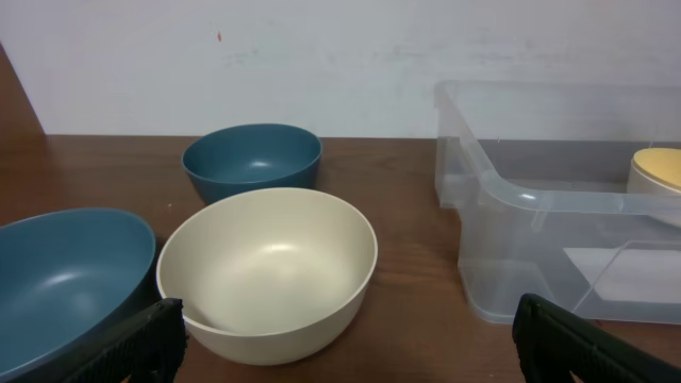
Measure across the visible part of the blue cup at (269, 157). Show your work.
Real span ≈ 15.9 cm
Edge pixels: (187, 170), (321, 149)
Span in pixels = √((321 - 187)² + (170 - 149)²) = 136 px
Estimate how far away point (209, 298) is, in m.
0.290
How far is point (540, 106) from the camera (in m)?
0.433
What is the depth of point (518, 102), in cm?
43.0
